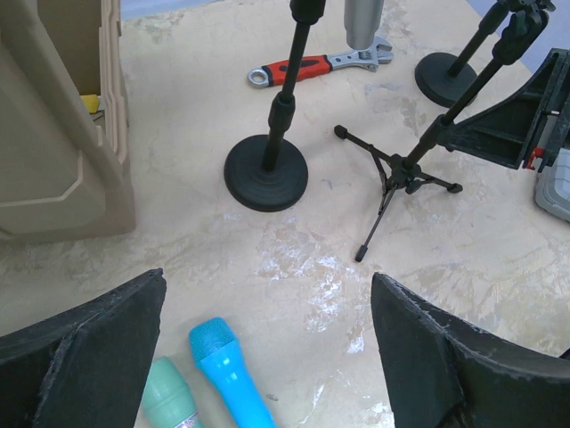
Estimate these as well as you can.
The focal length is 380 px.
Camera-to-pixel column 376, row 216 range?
50.8 centimetres from the camera.
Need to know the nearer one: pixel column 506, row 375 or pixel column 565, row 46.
I'd say pixel column 506, row 375.
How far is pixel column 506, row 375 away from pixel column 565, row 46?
Just about 80.3 centimetres.
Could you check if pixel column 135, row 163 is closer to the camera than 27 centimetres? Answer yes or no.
no
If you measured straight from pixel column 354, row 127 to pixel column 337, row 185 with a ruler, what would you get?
~10.6 centimetres
